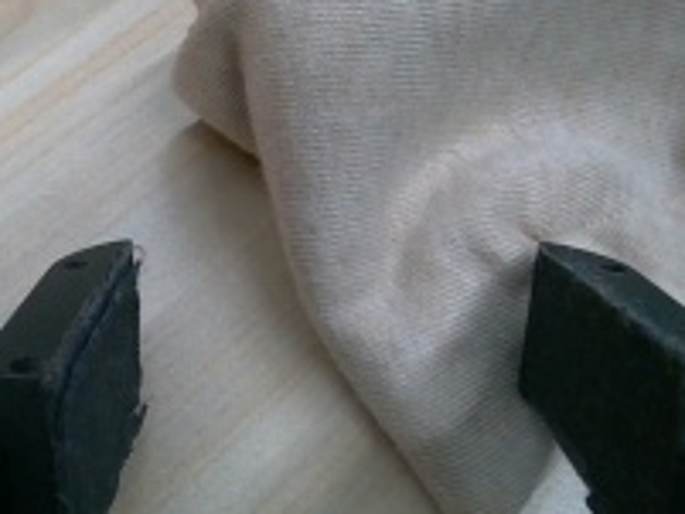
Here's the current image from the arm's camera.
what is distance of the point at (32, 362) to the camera ~6.4cm.
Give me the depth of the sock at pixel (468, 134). ~10.1cm.
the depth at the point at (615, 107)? ~10.6cm.
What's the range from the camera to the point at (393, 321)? ~10.5cm.
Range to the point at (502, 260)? ~9.8cm.
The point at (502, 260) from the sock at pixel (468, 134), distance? ~1.8cm.
